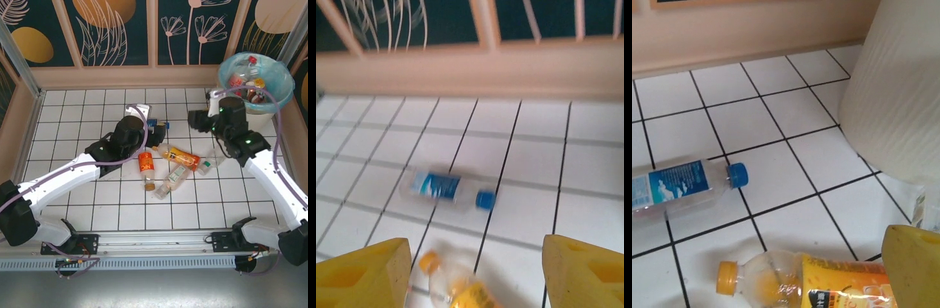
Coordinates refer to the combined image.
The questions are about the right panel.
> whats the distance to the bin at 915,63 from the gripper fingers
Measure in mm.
305 millimeters
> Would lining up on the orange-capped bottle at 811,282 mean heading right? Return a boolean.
true
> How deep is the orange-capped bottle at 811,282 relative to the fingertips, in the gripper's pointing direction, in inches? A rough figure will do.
4 inches
